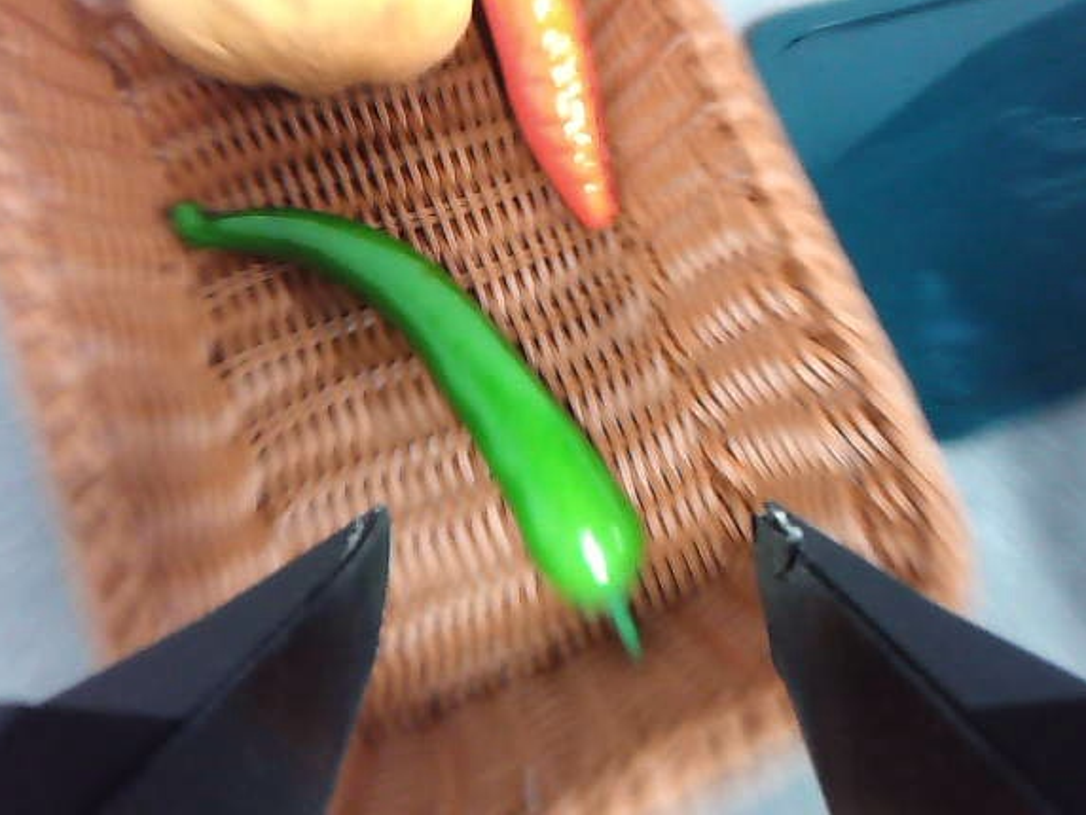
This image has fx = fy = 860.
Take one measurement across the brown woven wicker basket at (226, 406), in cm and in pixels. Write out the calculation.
True size ≈ 19.8 cm
Edge pixels: (41, 435), (818, 208)
Size in the image = √((818 - 41)² + (435 - 208)²) = 809 px
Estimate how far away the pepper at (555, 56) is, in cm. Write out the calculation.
True size ≈ 2.6 cm
Edge pixels: (503, 73), (588, 46)
Size in the image = √((588 - 503)² + (73 - 46)²) = 89 px
Distance from the camera = focal length × true size / size in the image = 860 × 2.6 / 89 = 25.1 cm
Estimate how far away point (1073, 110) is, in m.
0.33
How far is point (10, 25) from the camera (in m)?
0.22
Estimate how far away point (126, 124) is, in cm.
25.3
